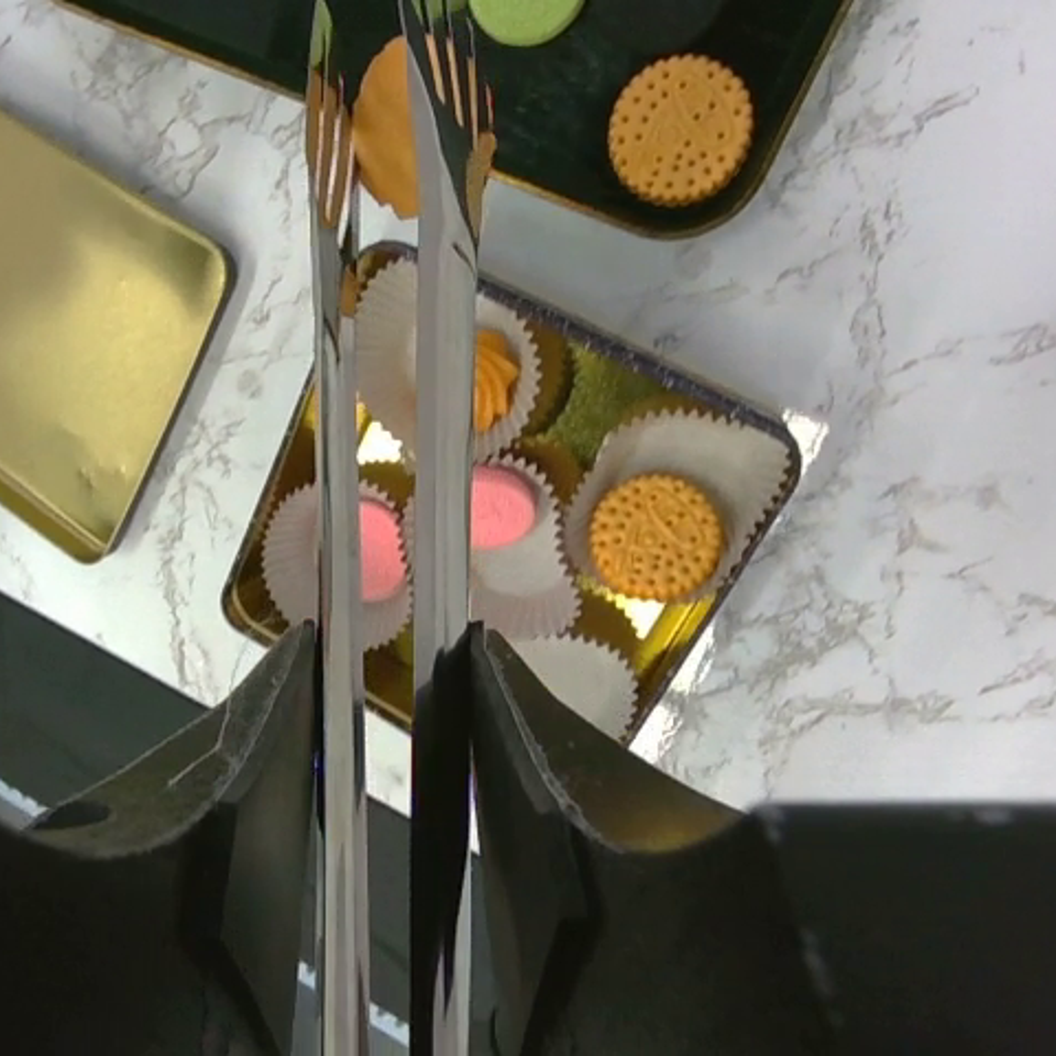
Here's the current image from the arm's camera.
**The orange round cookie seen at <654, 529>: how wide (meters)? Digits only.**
0.048

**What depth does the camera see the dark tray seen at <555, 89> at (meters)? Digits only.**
0.313

